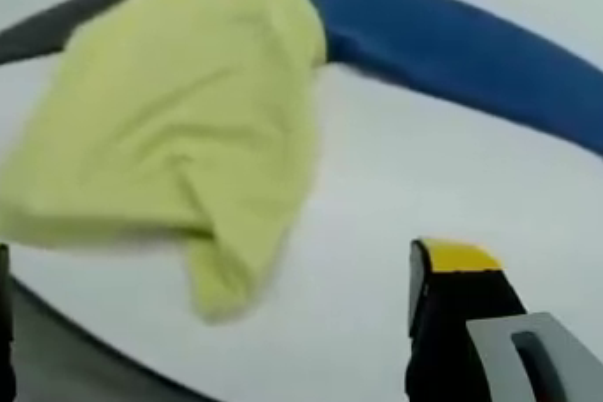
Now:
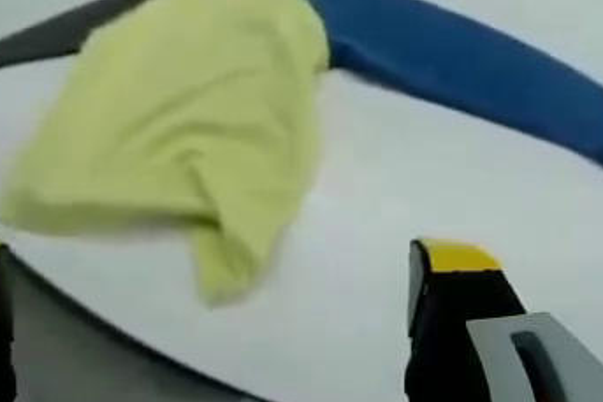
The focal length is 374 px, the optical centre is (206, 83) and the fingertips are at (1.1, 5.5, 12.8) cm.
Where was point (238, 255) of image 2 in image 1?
[233, 268]
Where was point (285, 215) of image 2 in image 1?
[283, 223]
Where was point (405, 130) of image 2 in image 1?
[407, 127]
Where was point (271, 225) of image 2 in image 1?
[266, 236]
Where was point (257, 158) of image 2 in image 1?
[250, 162]
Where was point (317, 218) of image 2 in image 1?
[317, 222]
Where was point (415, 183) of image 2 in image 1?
[419, 184]
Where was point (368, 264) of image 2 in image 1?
[369, 273]
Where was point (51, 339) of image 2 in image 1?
[45, 358]
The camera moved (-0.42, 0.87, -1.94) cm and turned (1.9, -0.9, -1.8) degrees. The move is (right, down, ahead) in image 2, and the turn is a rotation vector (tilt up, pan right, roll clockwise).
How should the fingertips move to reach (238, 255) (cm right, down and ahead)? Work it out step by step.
In image 1: (233, 268)
Lens distortion: too large to triangulate
Estimated depth ~ 21.3 cm
Right of the camera ~ 2.0 cm
Down from the camera ~ 10.7 cm
From the fingertips = (right, down, depth) - fingertips = (2.0, 10.7, 21.3) - (1.1, 5.5, 12.8) = (0.9, 5.2, 8.5) cm
Between the fingers? no
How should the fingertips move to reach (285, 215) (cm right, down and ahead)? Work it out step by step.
In image 1: (283, 223)
Lens distortion: too large to triangulate
Estimated depth ~ 23.2 cm
Right of the camera ~ 5.2 cm
Down from the camera ~ 8.7 cm
From the fingertips = (right, down, depth) - fingertips = (5.2, 8.7, 23.2) - (1.1, 5.5, 12.8) = (4.1, 3.2, 10.4) cm
Between the fingers? no
